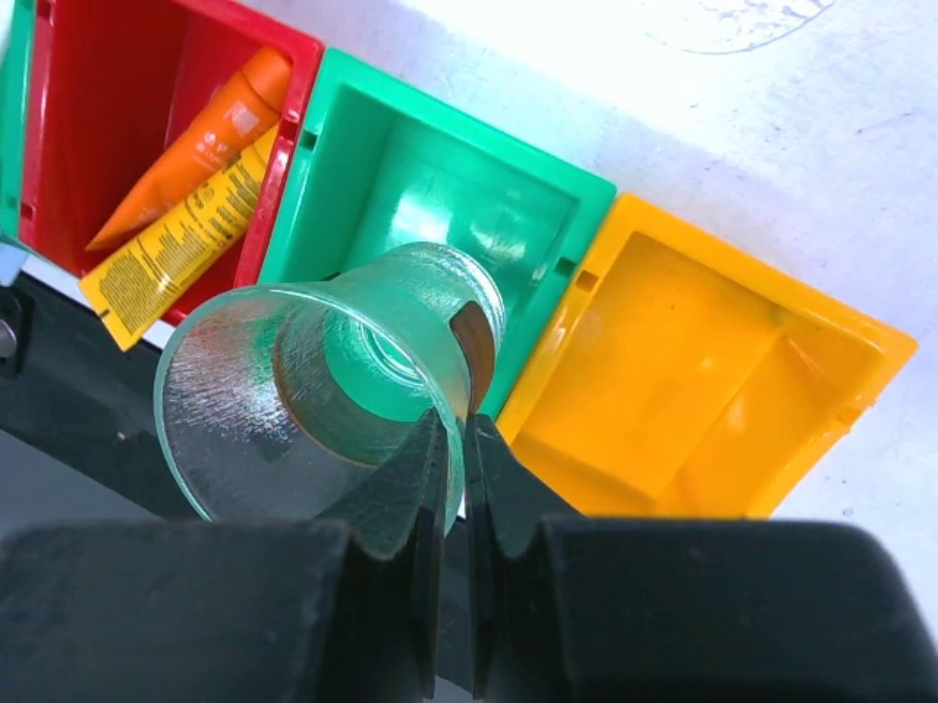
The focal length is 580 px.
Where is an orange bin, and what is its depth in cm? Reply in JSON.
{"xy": [692, 377], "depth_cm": 30.1}
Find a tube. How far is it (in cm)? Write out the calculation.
Pixel: (144, 277)
Edges: (174, 208), (215, 259)
Span in the image = √((215 - 174)² + (259 - 208)²) = 65 px
Real span ≈ 3.2 cm
Distance = focal length × real span / span in the image = 580 × 3.2 / 65 = 28.6 cm
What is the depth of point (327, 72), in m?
0.213
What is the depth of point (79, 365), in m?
0.398
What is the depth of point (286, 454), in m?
0.178
